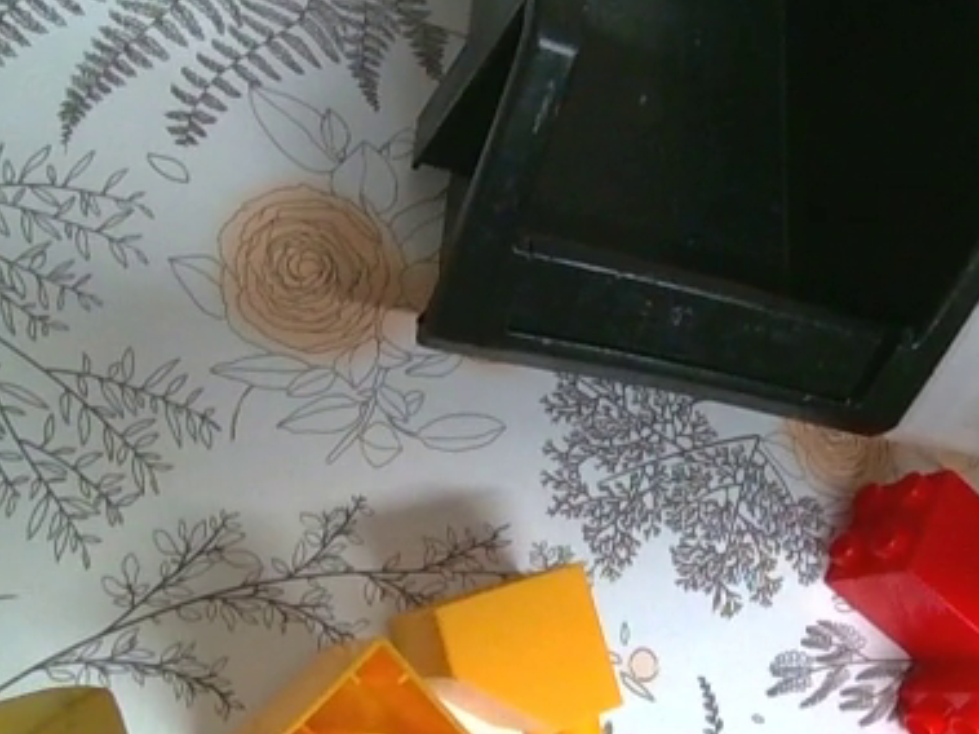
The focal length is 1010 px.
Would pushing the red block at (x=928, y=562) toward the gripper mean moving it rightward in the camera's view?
no

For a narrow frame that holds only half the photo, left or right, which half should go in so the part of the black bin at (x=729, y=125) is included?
right

